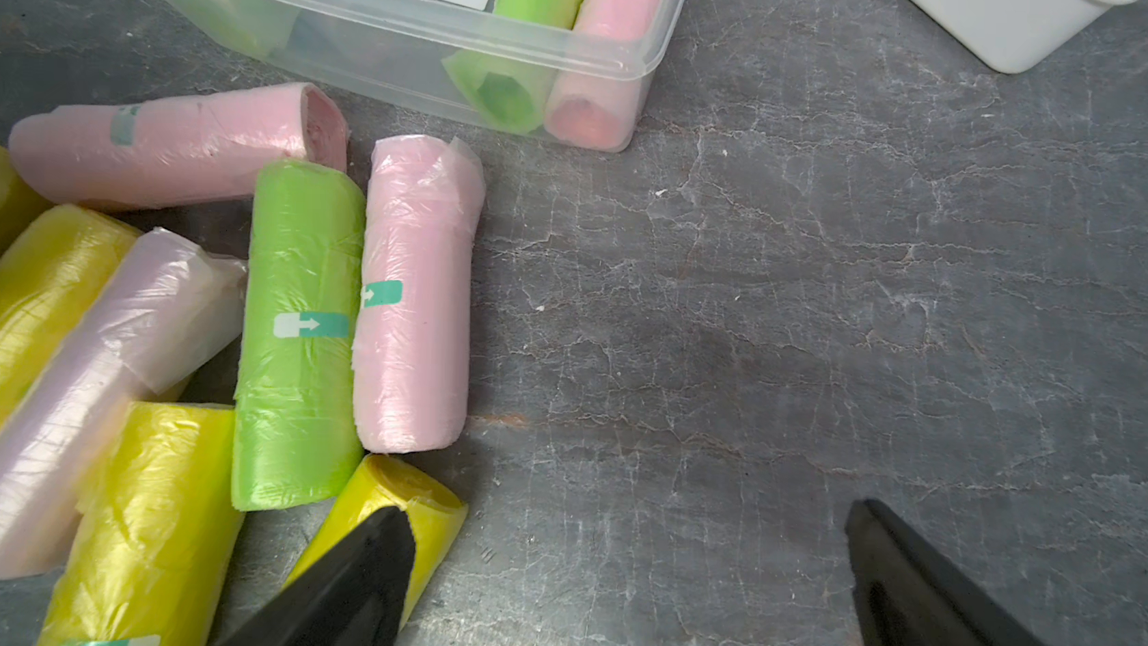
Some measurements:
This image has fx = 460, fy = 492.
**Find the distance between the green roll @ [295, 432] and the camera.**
Roughly 0.193 m

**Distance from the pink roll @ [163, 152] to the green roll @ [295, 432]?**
Roughly 0.150 m

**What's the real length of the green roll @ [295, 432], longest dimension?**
Roughly 0.143 m

